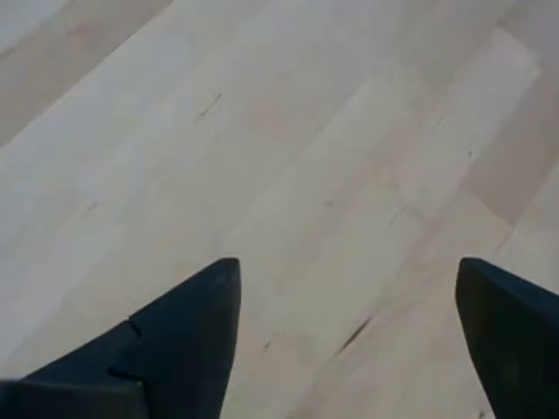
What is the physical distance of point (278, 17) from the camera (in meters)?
0.354

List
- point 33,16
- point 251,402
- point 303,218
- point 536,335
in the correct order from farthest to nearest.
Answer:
point 33,16 > point 303,218 > point 251,402 > point 536,335

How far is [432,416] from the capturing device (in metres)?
0.290

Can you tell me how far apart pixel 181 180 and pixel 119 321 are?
0.092 meters

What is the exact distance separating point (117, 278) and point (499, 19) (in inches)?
13.14

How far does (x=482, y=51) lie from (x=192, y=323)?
1.174 ft

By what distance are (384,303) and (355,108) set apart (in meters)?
0.133

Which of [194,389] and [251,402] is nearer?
[194,389]

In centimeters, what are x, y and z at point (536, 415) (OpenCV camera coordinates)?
(3.8, 3.1, 7.2)

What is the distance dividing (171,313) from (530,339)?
56 mm

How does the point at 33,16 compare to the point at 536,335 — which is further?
the point at 33,16

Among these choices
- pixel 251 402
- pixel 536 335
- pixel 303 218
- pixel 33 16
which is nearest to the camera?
pixel 536 335

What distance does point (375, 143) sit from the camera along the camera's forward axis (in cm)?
33.4

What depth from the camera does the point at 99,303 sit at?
0.291 m

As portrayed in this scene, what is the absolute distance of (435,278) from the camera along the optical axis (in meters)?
0.312

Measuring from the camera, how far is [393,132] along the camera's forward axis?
13.29 inches

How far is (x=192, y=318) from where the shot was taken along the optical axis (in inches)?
3.03

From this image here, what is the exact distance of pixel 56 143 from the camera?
0.314m

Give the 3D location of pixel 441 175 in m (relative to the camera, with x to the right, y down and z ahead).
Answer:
(0.110, -0.023, 0.332)

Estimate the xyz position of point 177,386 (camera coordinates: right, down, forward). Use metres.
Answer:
(-0.014, 0.025, 0.071)

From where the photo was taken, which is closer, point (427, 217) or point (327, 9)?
point (427, 217)

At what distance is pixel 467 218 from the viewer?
32.5cm

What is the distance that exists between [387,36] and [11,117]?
0.260m
